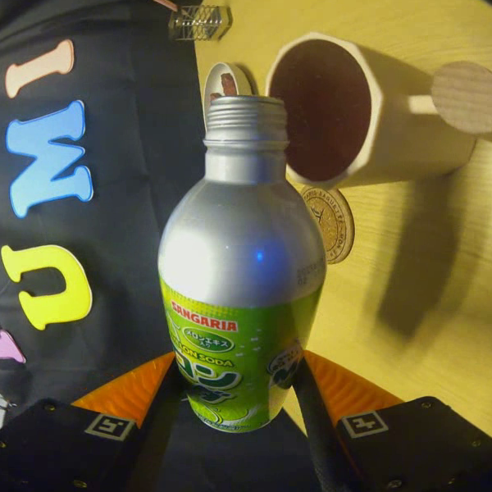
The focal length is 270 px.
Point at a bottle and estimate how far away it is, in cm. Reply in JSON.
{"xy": [240, 248], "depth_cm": 7.7}
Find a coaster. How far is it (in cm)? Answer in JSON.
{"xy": [327, 204], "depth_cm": 24.7}
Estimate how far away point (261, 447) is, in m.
0.647
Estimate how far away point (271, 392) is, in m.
0.114
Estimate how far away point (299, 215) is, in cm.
8.7
